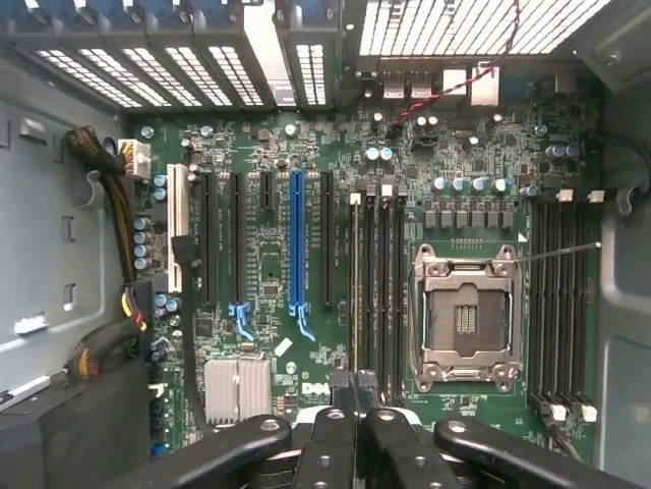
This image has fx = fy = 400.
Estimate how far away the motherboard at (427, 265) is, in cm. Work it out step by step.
Physical span ≈ 31.8 cm
Edge pixels: (139, 258), (597, 270)
Apparent span = √((597 - 139)² + (270 - 258)²) = 458 px
Distance from the camera = focal length × physical span / apparent span = 400 × 31.8 / 458 = 27.8 cm
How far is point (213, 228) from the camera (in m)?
0.275
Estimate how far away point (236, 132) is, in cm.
27.8
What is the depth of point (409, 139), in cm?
27.5
